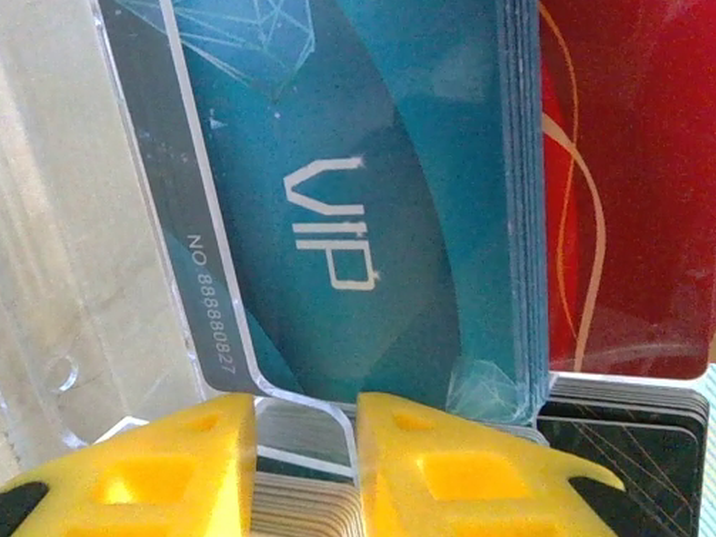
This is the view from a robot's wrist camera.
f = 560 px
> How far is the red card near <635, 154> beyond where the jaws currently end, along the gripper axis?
0.8 centimetres ahead.
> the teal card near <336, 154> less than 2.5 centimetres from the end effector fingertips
no
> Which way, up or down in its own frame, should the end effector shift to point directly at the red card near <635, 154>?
It's up in the gripper's frame.
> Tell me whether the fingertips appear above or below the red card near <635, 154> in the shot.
In the shot, the fingertips are below the red card near <635, 154>.
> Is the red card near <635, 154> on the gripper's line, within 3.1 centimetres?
no
